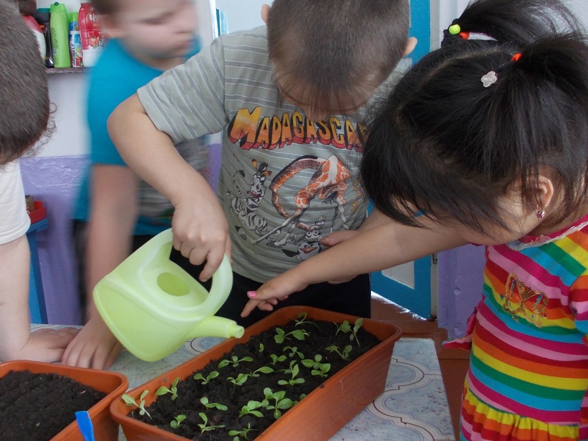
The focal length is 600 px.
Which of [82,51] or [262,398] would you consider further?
[82,51]

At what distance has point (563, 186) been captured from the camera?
0.66 meters

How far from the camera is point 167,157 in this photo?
97 centimetres

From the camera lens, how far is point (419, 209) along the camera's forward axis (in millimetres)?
717

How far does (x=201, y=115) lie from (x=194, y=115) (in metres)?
0.01

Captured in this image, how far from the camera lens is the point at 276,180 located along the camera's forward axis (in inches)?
43.0

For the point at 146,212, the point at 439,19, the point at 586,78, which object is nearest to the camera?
the point at 586,78

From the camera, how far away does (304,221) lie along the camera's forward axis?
114cm

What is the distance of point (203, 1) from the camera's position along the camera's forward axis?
2717 millimetres

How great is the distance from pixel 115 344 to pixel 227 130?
437 millimetres

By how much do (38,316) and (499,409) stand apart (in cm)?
231

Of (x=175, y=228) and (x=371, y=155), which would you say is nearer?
(x=371, y=155)

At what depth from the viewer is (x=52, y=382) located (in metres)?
0.87

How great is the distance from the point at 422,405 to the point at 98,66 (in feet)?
2.89

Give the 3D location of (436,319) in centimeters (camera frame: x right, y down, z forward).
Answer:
(68, 47, 288)

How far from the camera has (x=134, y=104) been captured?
3.35ft

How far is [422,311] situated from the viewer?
292cm

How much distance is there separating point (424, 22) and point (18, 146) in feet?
6.45

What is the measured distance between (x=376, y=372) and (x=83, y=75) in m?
2.30

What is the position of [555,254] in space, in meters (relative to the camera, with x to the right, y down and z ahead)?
(0.32, 0.04, 0.74)

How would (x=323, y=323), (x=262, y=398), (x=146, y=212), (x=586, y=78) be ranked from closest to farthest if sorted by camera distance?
(x=586, y=78)
(x=262, y=398)
(x=323, y=323)
(x=146, y=212)

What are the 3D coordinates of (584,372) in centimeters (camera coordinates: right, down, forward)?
(36, 19, 76)

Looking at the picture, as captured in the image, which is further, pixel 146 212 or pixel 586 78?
pixel 146 212
